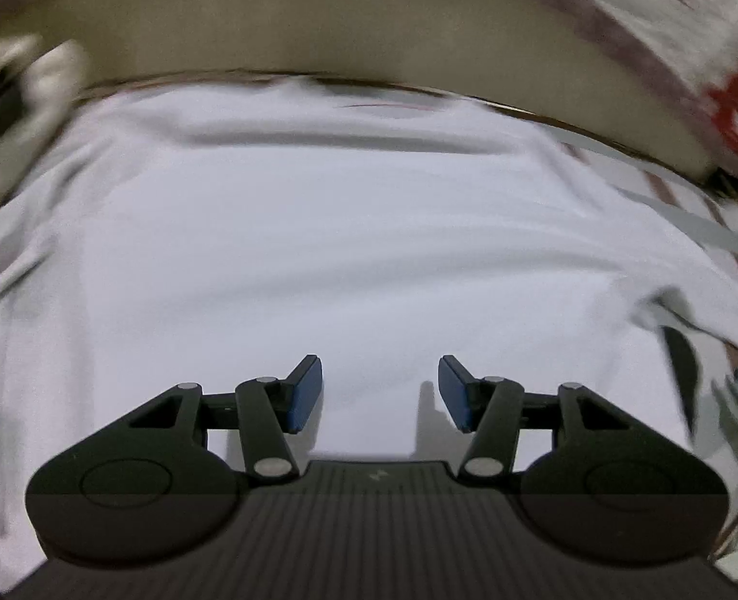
- point-to-point distance the surface at x=337, y=211–the beige mattress seen at x=372, y=34: 9.8 in
- the surface at x=622, y=436 ↔ the white garment seen at x=332, y=250 distance: 8.1 in
- the surface at x=540, y=111 / the surface at x=67, y=327 distance: 22.9 in
- the white garment seen at x=332, y=250 distance to camera: 9.4 in
- camera range to the beige mattress seen at x=372, y=34: 13.0 in
